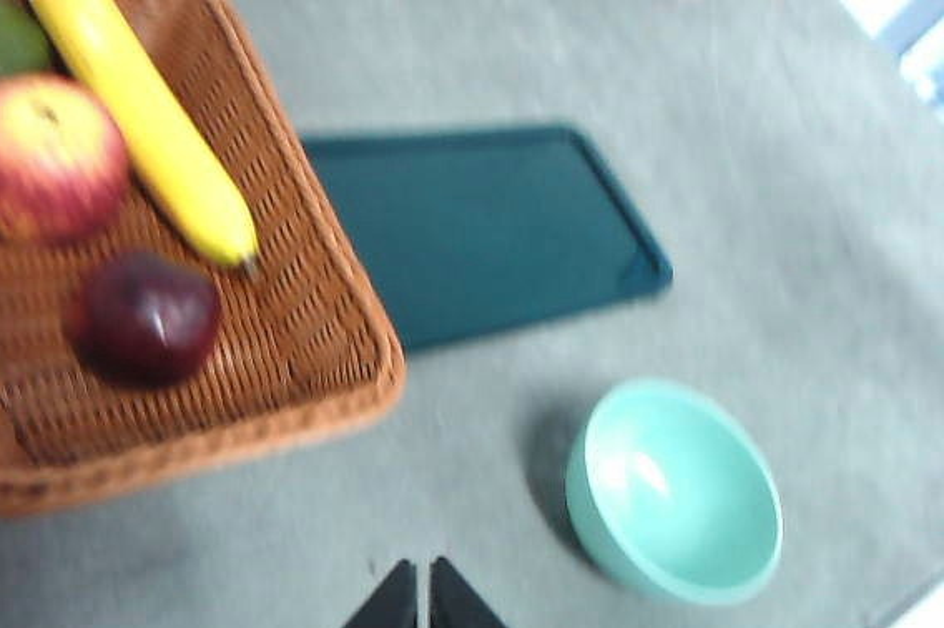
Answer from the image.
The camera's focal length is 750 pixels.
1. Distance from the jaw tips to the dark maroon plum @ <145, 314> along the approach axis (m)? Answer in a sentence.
Only counting the approach direction, the dark maroon plum @ <145, 314> is forward of the fingertip plane by 0.194 m.
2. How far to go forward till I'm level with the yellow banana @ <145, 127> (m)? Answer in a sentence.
Moving straight along its axis, the tool tip reaches the level of the yellow banana @ <145, 127> after 0.294 m.
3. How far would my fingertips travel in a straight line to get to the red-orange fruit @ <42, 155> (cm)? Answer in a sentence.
The separation between the fingertips and the red-orange fruit @ <42, 155> measures 28.5 cm.
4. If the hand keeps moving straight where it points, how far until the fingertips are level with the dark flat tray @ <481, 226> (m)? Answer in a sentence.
Ignoring sideways offset, the dark flat tray @ <481, 226> is ahead of the fingertips along the gripper's pointing direction by 0.406 m.
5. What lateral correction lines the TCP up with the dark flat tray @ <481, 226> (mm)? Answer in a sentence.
The arm's lateral step to align the jaws with the dark flat tray @ <481, 226> is 36 mm right.
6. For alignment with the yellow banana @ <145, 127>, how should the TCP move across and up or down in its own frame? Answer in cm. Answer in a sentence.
In the gripper's frame, pointing the fingers straight at the yellow banana @ <145, 127> calls for a shift of 13.9 cm left and 6.6 cm up.
